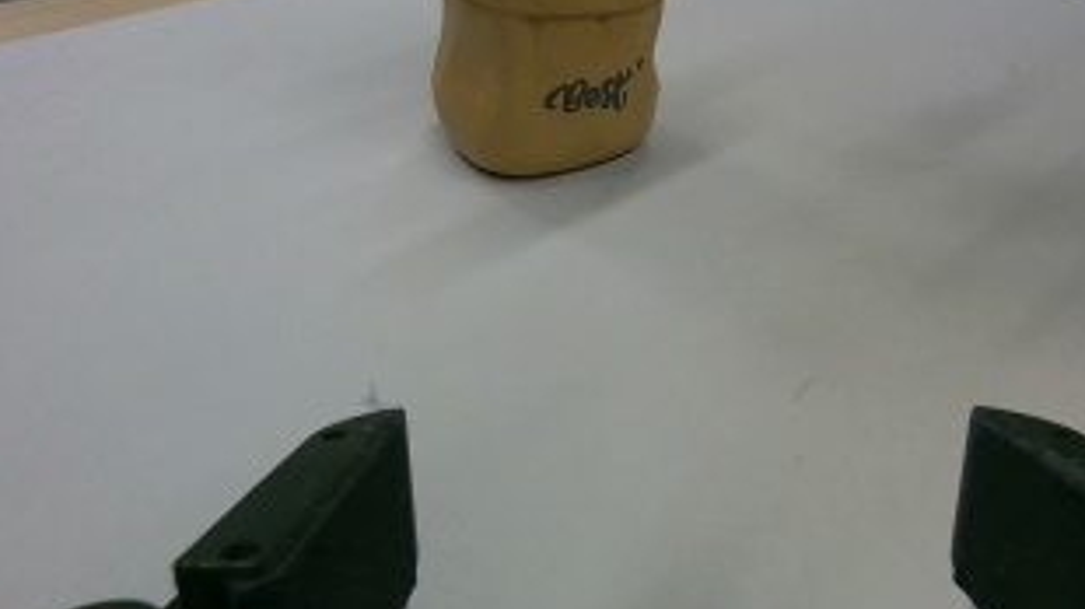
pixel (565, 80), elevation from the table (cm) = 4
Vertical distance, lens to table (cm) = 16
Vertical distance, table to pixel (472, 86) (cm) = 3
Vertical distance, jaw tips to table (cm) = 7
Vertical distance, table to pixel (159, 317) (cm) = 0
